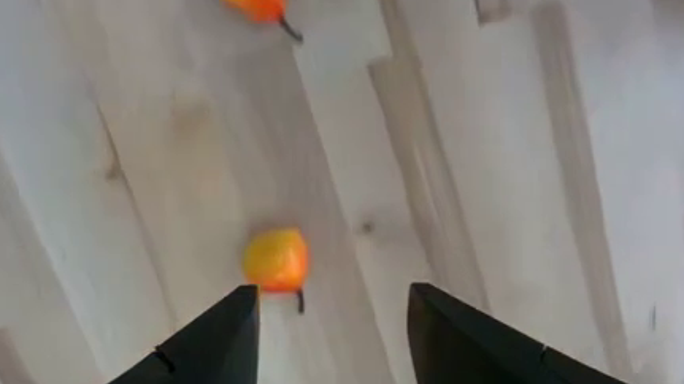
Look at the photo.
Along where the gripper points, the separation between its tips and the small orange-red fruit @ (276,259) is 10.7 cm.
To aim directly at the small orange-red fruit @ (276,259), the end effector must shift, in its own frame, down.
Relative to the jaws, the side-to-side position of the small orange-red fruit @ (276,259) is 1.9 cm to the left.
